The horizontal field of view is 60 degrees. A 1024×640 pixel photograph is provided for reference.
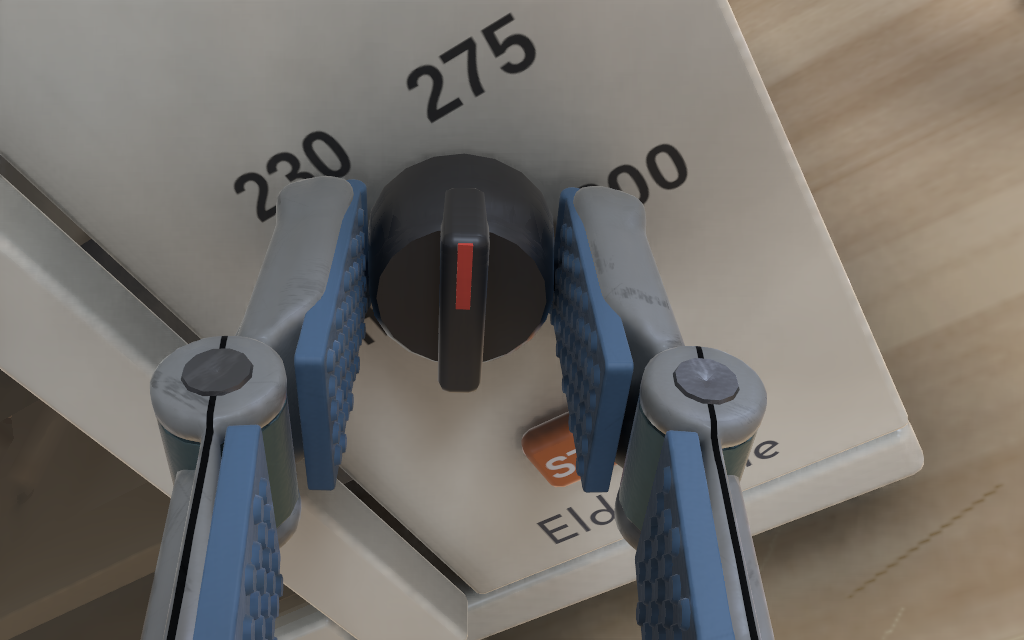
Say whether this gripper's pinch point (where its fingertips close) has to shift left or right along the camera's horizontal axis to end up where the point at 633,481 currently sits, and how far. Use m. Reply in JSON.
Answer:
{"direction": "right", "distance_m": 0.023}

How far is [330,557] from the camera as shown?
0.605 feet

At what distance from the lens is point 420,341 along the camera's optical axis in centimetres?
14.2

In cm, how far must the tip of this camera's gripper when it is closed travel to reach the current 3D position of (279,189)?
3.7

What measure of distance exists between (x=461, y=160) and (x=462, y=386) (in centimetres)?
3.6

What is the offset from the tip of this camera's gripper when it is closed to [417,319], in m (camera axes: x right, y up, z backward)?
(-0.007, -0.003, -0.003)

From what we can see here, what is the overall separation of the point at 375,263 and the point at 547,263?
2.6 cm

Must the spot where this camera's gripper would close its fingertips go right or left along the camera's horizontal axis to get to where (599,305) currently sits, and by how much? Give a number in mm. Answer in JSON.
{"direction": "right", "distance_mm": 19}

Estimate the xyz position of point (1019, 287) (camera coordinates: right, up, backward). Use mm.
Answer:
(140, 9, -243)

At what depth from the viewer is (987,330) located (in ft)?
0.78

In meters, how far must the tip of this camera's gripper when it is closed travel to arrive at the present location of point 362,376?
0.04

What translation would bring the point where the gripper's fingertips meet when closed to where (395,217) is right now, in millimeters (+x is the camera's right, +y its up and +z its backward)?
(-10, 12, 1)

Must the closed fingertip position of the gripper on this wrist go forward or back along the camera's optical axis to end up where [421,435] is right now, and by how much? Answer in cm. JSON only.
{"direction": "forward", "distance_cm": 4.7}

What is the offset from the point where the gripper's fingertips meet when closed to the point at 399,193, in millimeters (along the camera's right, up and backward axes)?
(-10, 17, -3)

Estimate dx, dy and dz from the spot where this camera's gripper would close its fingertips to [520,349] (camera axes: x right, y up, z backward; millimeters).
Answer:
(9, -9, -34)

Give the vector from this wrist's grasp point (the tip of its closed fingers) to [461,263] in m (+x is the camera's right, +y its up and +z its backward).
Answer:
(0.001, 0.005, 0.011)

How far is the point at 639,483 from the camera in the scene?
0.11 m

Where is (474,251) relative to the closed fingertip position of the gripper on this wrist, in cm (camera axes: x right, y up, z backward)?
(0.2, 0.6, 1.2)

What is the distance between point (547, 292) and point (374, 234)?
0.095 feet

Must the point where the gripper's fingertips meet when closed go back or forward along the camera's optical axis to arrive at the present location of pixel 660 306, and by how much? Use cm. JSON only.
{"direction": "back", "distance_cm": 1.8}
